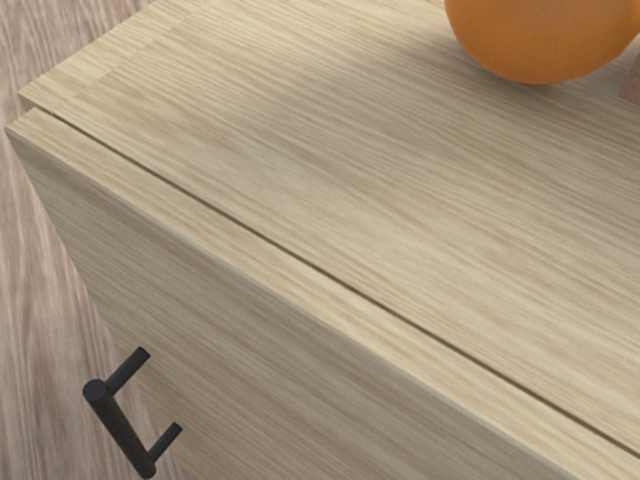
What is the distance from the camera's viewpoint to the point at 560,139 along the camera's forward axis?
0.22 m

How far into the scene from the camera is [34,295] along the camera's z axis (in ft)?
1.99

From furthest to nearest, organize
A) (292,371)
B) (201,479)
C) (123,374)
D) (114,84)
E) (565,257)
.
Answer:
(201,479) → (123,374) → (114,84) → (292,371) → (565,257)

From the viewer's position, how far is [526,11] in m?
0.19

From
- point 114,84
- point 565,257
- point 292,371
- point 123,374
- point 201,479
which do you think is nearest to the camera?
point 565,257

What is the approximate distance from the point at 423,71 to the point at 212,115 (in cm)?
8.1

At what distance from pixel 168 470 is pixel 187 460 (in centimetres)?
5.6

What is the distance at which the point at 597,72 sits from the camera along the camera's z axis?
0.24 metres

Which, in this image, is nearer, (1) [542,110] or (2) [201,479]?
(1) [542,110]

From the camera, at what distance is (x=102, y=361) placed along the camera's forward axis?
566 millimetres

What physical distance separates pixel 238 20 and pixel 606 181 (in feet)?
0.50

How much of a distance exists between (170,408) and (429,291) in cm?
24.3

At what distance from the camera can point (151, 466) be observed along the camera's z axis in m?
0.38

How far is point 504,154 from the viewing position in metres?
0.21

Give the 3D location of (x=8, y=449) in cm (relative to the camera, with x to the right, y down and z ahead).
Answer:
(-25.6, 17.2, 51.7)

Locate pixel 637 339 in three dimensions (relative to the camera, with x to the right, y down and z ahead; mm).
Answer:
(86, 27, 170)

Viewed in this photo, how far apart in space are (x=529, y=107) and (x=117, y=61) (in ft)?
0.50

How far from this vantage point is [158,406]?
1.279 feet

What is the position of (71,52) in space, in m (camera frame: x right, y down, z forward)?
(-0.328, -0.248, 0.832)

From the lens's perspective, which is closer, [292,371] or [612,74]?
[292,371]

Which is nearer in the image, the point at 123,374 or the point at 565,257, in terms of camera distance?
the point at 565,257

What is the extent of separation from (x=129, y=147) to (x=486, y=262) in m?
0.12

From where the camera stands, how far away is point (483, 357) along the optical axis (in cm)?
16.6
